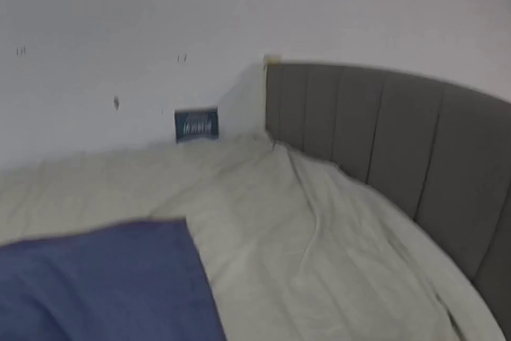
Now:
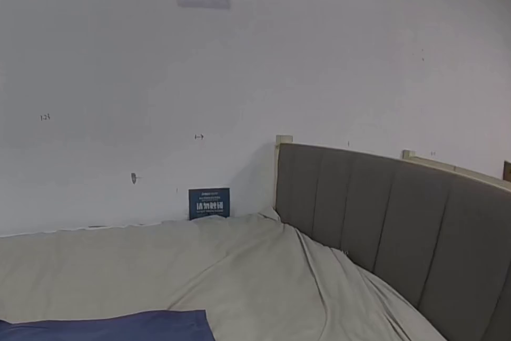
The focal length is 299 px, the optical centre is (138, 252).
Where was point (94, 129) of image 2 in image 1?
[72, 56]
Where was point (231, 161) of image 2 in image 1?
[217, 81]
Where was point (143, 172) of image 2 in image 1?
[125, 96]
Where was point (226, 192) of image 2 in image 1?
[214, 113]
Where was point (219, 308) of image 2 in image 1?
[201, 215]
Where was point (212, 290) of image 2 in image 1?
[194, 200]
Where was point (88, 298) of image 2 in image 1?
[67, 216]
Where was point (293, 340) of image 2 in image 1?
[279, 245]
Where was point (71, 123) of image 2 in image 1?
[48, 53]
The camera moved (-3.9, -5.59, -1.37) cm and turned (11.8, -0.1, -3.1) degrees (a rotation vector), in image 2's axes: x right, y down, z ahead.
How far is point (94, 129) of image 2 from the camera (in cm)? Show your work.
In image 1: (72, 56)
Lens distortion: too large to triangulate
Depth ~ 110.2 cm
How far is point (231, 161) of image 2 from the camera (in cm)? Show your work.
In image 1: (217, 81)
Lens distortion: too large to triangulate
Depth ~ 115.1 cm
